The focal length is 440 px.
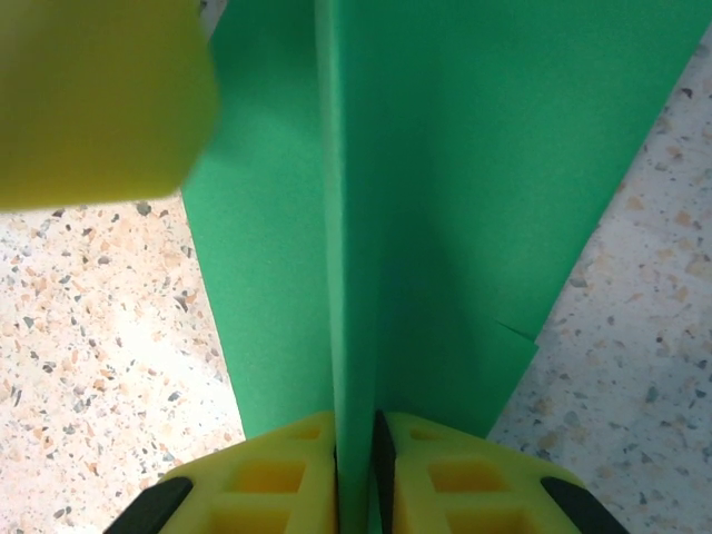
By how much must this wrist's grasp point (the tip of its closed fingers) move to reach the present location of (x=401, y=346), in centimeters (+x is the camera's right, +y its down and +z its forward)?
(0.8, -1.9, 0.1)

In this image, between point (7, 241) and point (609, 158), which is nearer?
point (609, 158)

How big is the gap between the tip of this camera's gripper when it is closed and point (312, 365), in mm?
18

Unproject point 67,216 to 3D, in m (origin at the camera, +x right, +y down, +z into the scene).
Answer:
(-0.071, -0.014, 0.106)

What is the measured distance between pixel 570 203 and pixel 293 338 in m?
0.07

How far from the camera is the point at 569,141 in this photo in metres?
0.09

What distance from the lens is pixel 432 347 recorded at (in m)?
0.09

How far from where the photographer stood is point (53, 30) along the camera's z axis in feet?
0.10

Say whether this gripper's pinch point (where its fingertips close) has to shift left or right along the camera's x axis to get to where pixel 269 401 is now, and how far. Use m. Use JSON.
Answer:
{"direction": "left", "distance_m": 0.021}

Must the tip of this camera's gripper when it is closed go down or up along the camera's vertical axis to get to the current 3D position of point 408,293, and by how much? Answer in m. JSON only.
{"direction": "up", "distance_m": 0.030}

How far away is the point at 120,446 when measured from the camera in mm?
104

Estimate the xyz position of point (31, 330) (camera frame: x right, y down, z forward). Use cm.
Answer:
(-8.1, 1.5, 10.8)

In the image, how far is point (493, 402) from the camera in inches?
3.59

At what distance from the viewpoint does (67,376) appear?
0.11 m

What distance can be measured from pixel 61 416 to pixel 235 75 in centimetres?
9.3

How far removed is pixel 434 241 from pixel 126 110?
0.06m

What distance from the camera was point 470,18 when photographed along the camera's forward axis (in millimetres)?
88

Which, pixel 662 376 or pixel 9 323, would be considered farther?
pixel 9 323

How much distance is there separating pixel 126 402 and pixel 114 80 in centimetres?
8.7

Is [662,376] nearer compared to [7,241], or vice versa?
[662,376]

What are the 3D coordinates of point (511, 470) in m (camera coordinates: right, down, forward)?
(0.023, 0.030, 0.064)

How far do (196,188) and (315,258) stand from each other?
32mm

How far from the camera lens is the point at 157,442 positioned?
0.337ft

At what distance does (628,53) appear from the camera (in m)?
0.08

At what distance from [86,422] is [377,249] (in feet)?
0.27
